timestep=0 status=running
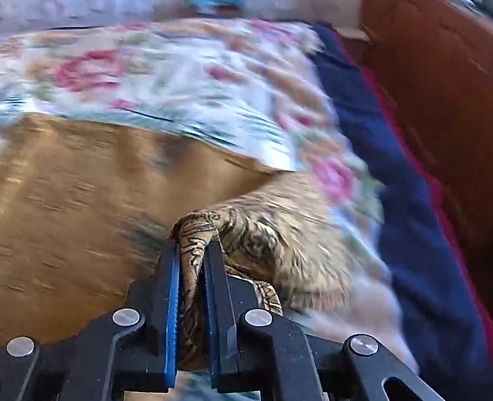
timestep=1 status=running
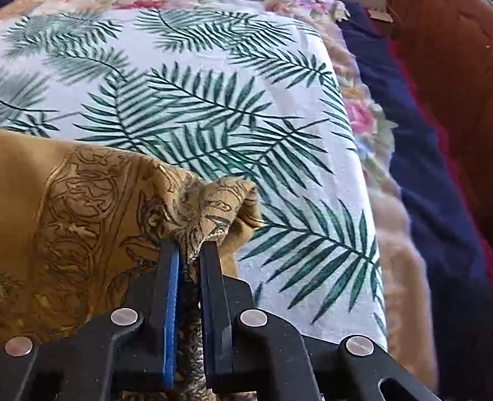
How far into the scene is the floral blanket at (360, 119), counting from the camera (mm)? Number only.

800

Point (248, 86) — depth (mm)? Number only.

347

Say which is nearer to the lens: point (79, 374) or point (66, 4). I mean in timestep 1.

point (79, 374)

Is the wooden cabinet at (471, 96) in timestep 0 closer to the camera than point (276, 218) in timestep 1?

No

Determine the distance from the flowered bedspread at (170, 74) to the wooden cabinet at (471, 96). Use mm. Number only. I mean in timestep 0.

1087

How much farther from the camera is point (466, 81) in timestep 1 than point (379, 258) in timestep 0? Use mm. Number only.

612

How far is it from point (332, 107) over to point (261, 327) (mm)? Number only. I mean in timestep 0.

872

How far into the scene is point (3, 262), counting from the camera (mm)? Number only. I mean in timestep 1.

151

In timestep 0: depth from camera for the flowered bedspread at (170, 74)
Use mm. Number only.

924

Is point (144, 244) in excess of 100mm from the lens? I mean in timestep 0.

Yes

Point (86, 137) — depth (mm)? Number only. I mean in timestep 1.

277

